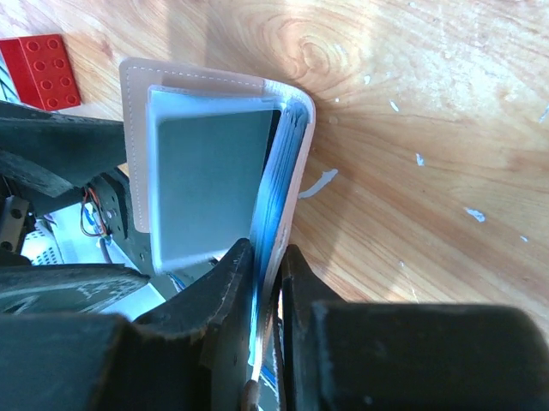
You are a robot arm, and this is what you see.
If this photo were converted to a disparity image with closer points shown lighter, which would be lighter, the red brick at [39, 70] or the silvery grey credit card at [206, 180]?
Options: the red brick | the silvery grey credit card

the silvery grey credit card

If the red brick at [39, 70] were perfectly sharp in this shot, would any blur on the silvery grey credit card at [206, 180] come from it being in front of the focus or behind the focus?
Options: in front of the focus | behind the focus

in front of the focus

If a bug swapped left and right in a detector, which object would it wrongly call the left one, the silvery grey credit card at [206, 180] or the red brick at [39, 70]?
Options: the red brick | the silvery grey credit card

the silvery grey credit card

If the wrist camera were rolled a half turn about its viewing axis before the shot, which side of the red brick at [39, 70] would the silvery grey credit card at [206, 180] appear on, right or left?
Options: left | right

left

